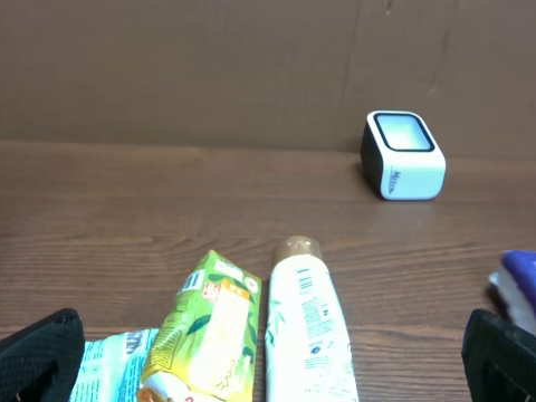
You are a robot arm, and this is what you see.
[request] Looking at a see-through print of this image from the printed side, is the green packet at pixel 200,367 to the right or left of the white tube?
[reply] Left.
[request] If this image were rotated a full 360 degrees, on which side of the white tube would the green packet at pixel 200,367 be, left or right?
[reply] Left.
